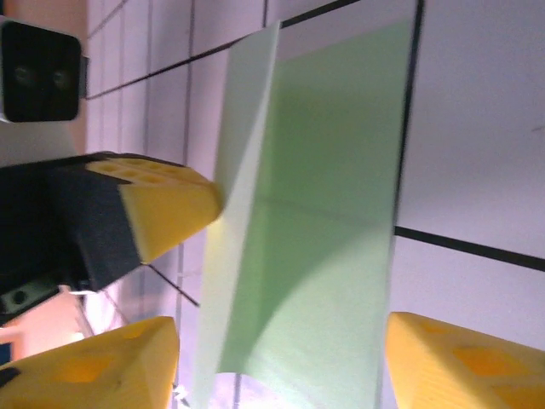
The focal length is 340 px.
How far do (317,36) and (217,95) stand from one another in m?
0.10

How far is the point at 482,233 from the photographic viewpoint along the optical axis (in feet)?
0.37

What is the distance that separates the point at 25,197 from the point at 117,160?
45mm

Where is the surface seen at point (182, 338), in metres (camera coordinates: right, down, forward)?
(-0.081, 0.118, 0.304)

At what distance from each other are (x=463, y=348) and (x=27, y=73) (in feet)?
0.61

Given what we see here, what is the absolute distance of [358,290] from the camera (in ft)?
0.50

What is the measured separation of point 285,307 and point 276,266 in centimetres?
2.4

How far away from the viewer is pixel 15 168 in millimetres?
143

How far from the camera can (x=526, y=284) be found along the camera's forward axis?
0.342 feet

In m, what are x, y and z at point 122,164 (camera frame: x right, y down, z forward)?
(-0.075, -0.022, 0.168)

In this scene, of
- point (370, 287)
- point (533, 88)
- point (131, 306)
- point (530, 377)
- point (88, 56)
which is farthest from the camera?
point (88, 56)

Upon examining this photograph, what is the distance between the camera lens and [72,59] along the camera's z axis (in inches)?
6.42

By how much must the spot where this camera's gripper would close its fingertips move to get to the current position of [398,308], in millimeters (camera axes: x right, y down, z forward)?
(50, 7, 46)

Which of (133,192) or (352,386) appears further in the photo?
(352,386)

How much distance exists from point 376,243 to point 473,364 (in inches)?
3.02

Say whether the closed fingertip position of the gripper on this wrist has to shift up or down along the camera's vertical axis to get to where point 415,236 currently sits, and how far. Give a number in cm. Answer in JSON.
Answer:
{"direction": "up", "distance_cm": 2.3}

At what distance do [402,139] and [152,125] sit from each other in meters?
0.28

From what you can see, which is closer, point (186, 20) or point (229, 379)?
point (229, 379)

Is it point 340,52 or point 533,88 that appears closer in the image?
point 533,88

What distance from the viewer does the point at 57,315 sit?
0.68 meters

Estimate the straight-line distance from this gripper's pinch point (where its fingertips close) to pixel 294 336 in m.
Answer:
0.10

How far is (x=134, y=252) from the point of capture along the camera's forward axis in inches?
5.45

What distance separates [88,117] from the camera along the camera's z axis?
57.4cm

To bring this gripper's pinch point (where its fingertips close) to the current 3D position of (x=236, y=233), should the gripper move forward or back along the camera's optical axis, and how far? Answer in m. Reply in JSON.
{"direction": "forward", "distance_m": 0.055}

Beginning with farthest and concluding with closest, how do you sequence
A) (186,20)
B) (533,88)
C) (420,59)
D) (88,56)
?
1. (88,56)
2. (186,20)
3. (420,59)
4. (533,88)

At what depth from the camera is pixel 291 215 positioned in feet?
0.61

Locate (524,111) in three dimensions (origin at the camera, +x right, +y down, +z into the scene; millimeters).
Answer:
(78, -30, 103)
